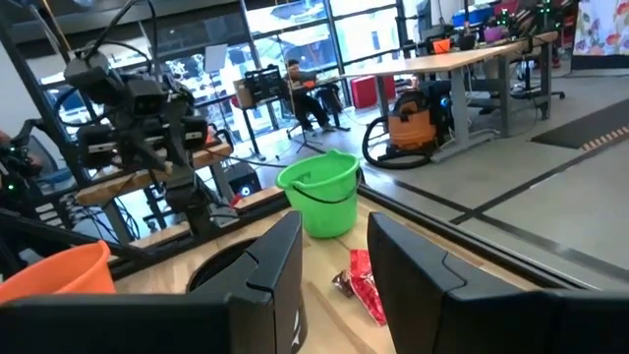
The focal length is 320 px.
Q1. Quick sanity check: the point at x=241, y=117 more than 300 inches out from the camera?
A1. No.

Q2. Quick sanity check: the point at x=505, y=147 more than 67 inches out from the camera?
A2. Yes.

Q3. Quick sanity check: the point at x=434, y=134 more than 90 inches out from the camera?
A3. Yes.

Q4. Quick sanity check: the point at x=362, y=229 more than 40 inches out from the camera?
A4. No.

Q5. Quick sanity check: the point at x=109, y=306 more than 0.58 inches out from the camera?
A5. Yes.

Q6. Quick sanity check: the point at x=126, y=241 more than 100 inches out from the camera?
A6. No.

